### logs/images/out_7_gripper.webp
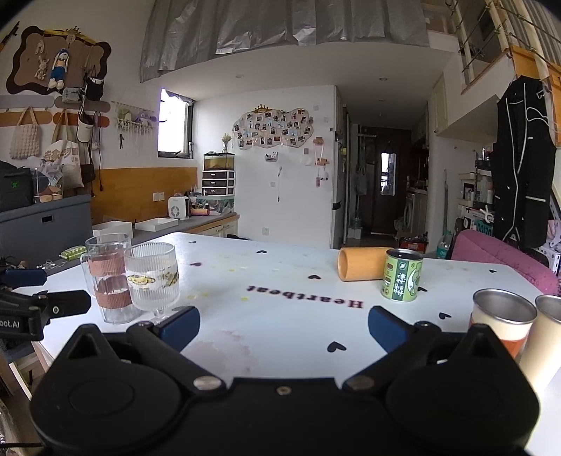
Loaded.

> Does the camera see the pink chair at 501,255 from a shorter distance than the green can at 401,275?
No.
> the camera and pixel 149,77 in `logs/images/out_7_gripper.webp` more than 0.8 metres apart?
Yes.
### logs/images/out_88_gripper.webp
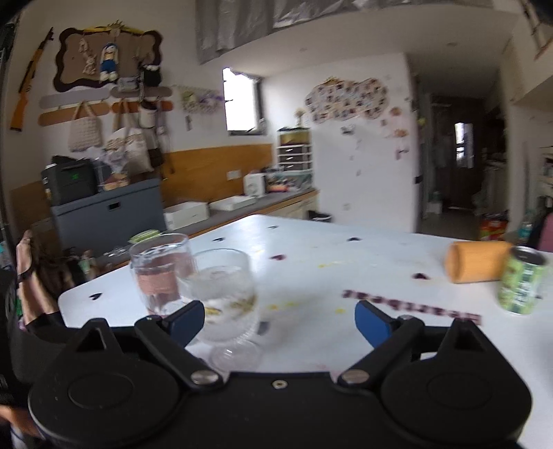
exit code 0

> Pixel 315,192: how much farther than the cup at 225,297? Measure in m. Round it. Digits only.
2.6
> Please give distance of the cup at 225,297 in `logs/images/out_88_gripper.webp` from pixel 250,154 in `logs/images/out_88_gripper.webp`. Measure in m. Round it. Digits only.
2.8
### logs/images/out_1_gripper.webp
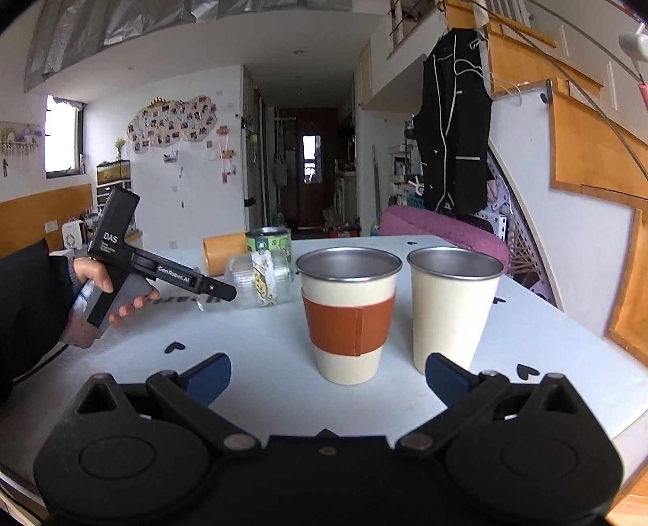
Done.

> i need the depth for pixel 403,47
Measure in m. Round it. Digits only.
1.2
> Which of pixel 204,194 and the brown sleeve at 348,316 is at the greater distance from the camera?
pixel 204,194
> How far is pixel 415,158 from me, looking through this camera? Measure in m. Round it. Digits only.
1.6
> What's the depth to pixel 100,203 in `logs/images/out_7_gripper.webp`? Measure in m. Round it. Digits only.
1.8
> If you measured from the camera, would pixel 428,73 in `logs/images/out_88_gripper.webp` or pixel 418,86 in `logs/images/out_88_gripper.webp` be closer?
pixel 428,73 in `logs/images/out_88_gripper.webp`
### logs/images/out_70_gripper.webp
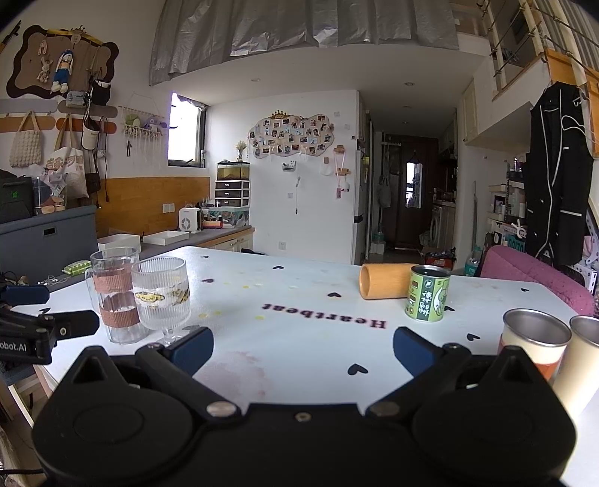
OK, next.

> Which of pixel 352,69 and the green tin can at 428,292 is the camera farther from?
pixel 352,69
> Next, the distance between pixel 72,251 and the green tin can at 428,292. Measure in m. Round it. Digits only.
1.8
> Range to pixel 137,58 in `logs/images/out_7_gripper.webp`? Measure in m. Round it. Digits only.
1.8
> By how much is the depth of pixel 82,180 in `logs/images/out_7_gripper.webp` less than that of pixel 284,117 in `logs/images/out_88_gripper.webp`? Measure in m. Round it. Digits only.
1.3
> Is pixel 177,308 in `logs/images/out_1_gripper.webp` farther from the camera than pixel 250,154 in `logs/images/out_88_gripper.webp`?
No.
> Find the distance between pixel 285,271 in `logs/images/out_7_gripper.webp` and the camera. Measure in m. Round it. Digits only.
0.6
